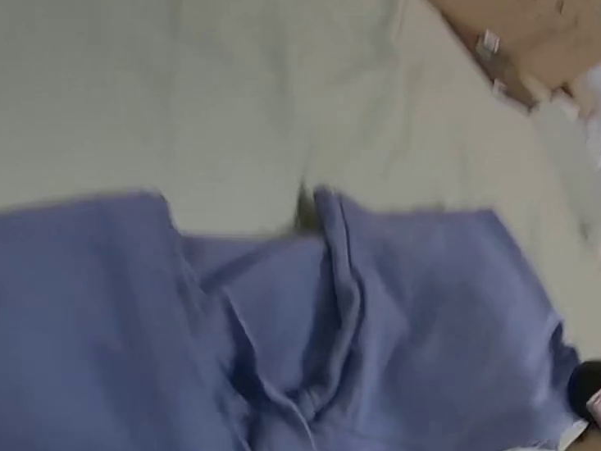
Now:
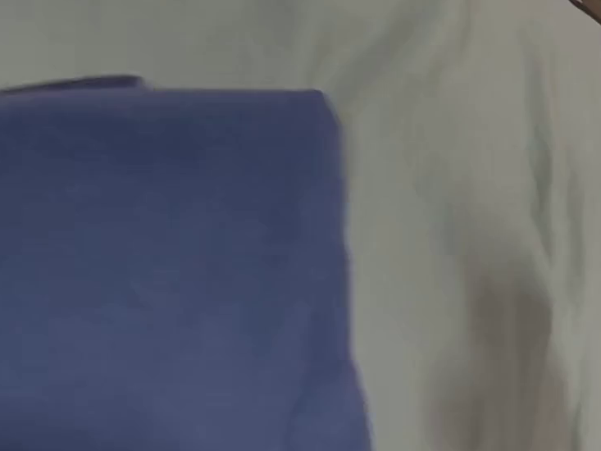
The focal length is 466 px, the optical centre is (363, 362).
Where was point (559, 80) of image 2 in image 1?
[484, 166]
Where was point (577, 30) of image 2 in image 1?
[503, 118]
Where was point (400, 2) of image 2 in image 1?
[358, 114]
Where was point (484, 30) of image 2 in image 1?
[422, 131]
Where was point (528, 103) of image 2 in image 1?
[457, 187]
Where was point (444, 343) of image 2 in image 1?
hidden
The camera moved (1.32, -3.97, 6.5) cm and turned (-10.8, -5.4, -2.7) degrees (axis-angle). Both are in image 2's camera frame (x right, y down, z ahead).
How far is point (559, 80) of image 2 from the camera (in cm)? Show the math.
In image 1: (484, 166)
Lens distortion: too large to triangulate
Depth by eye: about 29.9 cm
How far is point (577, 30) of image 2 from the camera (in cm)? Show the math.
In image 1: (503, 118)
Lens distortion: too large to triangulate
Depth by eye: about 37.6 cm
